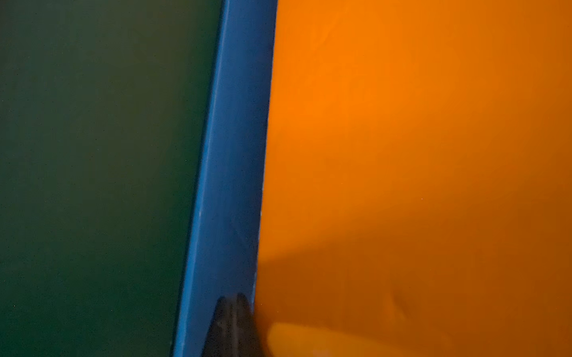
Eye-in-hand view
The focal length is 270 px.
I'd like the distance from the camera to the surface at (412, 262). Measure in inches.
Approximately 3.0 in.
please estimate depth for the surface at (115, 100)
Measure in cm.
The depth is 7.9 cm.
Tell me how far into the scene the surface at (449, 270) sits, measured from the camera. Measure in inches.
2.8 in.
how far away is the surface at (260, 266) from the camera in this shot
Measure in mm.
96 mm from the camera.
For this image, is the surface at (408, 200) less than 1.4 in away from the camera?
no
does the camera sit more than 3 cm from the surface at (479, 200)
yes
